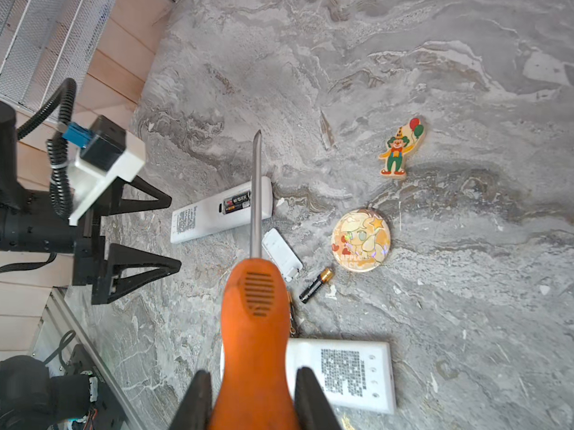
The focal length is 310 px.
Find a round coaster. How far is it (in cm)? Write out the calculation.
Pixel: (359, 242)
Endpoints: (361, 209), (361, 271)
Size in the image = 271 - 209 = 62 px
True size ~ 5.6 cm
Depth = focal length * true size / size in the image = 310 * 5.6 / 62 = 28.0 cm
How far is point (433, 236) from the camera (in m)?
0.263
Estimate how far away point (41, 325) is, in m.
0.726
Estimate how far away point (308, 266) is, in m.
0.331
